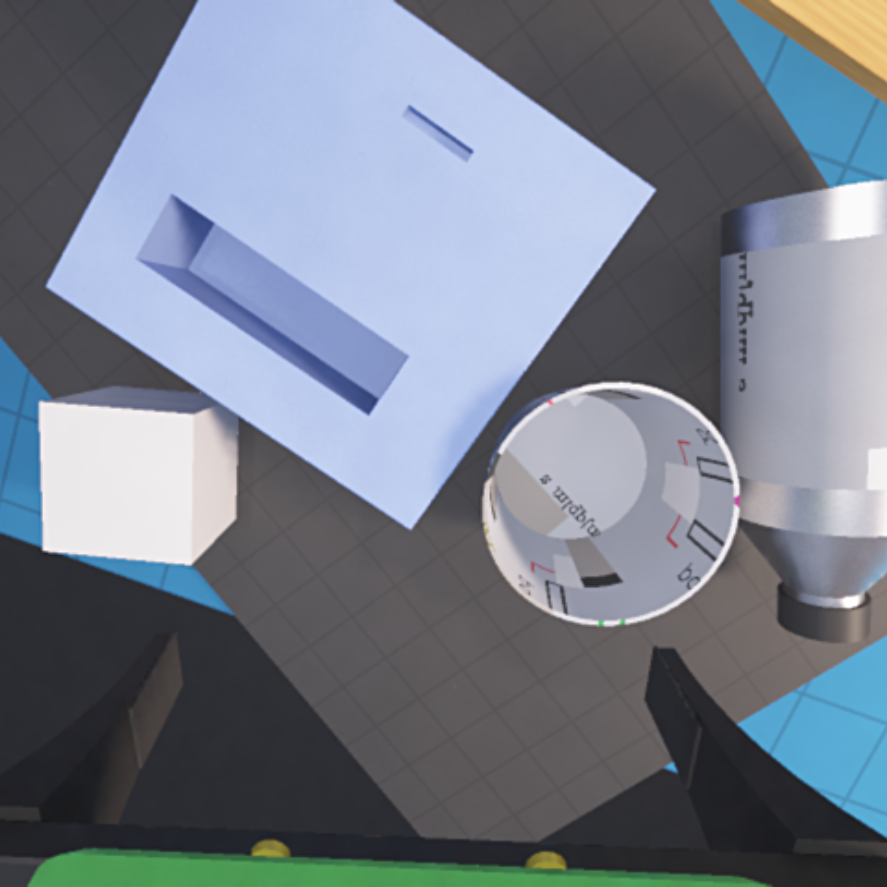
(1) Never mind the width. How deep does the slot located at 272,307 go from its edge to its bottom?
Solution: Around 0.049 m.
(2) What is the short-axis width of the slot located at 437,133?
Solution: Around 0.004 m.
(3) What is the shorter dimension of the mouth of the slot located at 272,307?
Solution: Around 0.025 m.
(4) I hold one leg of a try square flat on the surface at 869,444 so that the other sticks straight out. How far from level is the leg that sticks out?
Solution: Around 78 deg.
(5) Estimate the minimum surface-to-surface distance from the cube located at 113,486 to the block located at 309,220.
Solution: Around 0.009 m.
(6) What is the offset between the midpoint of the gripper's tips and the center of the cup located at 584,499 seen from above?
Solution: Around 0.065 m.
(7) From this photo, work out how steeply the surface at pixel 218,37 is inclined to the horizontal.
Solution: Around 0 deg.
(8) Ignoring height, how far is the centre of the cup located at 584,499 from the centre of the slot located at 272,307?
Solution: Around 0.132 m.
